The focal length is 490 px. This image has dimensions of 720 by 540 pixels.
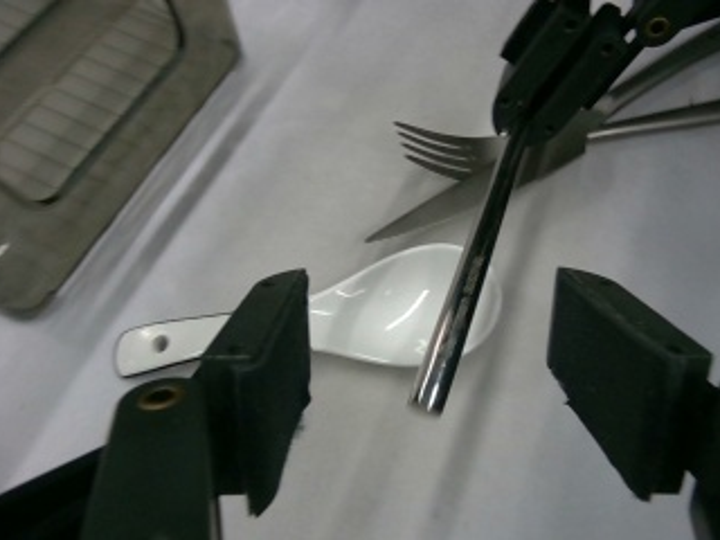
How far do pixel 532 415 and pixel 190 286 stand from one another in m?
0.13

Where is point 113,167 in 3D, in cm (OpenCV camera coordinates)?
(-9.1, -3.8, 18.6)

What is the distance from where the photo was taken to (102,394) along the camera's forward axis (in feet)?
0.57

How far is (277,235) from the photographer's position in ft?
0.64

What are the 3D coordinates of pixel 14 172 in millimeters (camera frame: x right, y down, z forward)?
(-102, -29, 150)

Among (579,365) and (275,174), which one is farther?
(275,174)

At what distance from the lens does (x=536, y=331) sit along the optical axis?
0.581ft

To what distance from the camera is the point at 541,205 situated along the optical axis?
0.20 meters

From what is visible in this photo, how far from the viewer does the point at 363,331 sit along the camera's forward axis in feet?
0.57

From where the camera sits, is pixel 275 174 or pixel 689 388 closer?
pixel 689 388

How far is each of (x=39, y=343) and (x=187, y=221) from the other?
68 millimetres

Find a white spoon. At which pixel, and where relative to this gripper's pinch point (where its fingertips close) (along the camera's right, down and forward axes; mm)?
[388,313], offset (-7, 8, 63)

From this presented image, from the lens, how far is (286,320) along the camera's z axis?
0.275 ft

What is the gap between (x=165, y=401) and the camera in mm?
66

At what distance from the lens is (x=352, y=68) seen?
0.23 meters

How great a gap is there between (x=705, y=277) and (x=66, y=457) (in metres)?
0.24

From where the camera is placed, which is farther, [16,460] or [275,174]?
[275,174]
